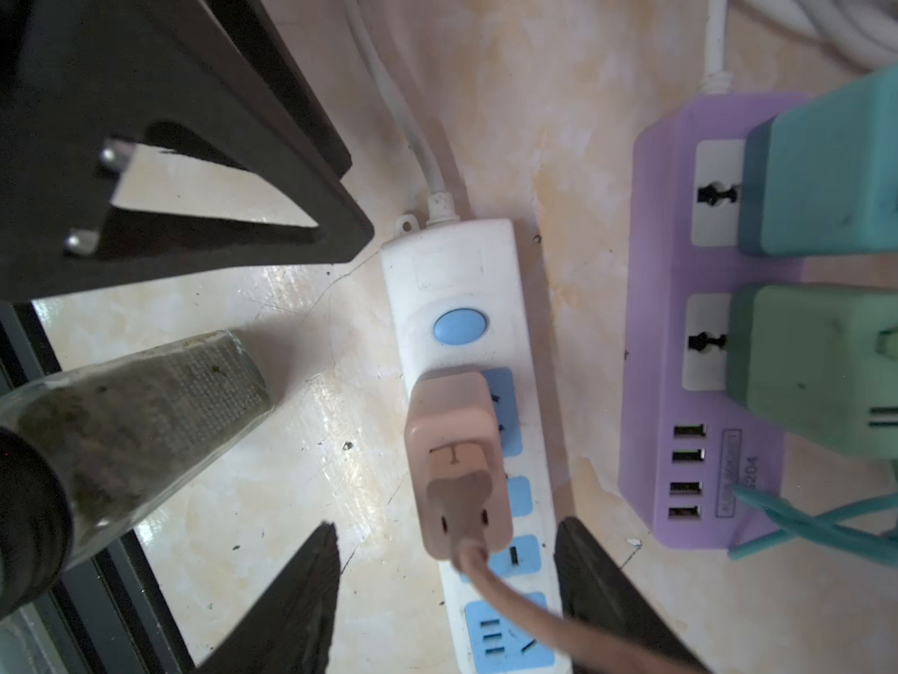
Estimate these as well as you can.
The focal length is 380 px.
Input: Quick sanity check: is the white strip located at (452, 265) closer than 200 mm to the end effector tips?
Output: Yep.
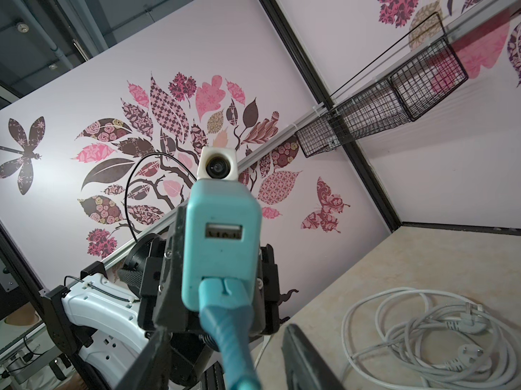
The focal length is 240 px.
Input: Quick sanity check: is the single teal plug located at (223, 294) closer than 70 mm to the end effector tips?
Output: Yep.
